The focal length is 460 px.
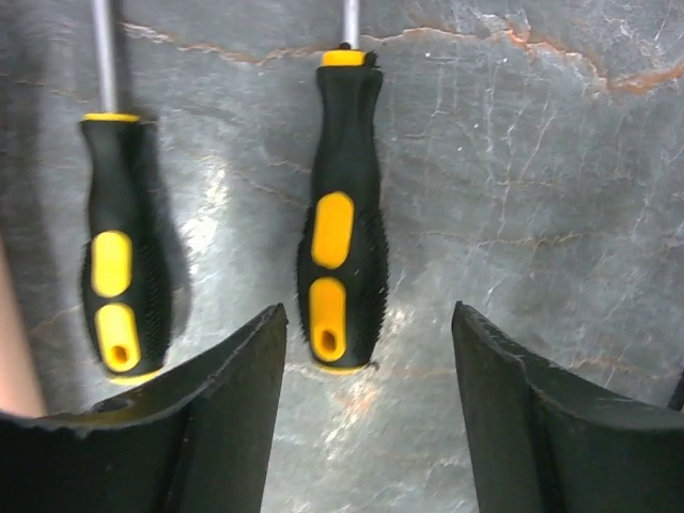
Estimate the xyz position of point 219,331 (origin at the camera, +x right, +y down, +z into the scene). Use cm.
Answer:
(-4.5, 2.8, 17.4)

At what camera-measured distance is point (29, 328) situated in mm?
167

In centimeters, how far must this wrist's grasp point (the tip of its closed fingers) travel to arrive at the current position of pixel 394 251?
3.1

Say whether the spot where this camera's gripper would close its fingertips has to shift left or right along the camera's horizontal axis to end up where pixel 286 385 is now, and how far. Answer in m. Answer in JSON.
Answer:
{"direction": "left", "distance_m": 0.030}

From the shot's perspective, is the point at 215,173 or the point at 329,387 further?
the point at 329,387

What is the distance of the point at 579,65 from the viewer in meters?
0.155

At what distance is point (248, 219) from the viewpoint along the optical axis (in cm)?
16.2

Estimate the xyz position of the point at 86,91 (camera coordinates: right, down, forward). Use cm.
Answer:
(-7.8, -5.1, 14.7)

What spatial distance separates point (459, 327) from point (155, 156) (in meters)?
0.110

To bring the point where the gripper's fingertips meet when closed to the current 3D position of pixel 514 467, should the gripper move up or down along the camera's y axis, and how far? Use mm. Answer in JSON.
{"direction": "down", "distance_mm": 20}

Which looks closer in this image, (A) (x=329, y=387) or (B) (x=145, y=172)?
(B) (x=145, y=172)

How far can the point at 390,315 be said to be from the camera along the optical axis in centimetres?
17.7

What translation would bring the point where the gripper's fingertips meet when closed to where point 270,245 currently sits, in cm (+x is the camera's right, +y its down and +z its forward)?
(-3.4, -2.3, 1.7)

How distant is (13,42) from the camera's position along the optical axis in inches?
5.58

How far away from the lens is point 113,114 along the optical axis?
13.8 cm

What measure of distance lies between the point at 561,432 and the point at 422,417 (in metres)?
0.137

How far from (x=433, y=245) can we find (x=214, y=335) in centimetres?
8.7

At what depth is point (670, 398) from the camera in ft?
0.659

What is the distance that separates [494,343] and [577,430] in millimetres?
48

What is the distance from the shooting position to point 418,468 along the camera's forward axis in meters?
0.199

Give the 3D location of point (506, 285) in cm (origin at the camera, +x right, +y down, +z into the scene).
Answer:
(6.5, 1.2, 17.8)

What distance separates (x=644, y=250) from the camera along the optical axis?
0.178m

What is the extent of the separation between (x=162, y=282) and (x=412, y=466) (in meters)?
0.129

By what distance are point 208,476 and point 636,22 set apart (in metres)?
0.187

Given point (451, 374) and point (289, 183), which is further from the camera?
point (451, 374)
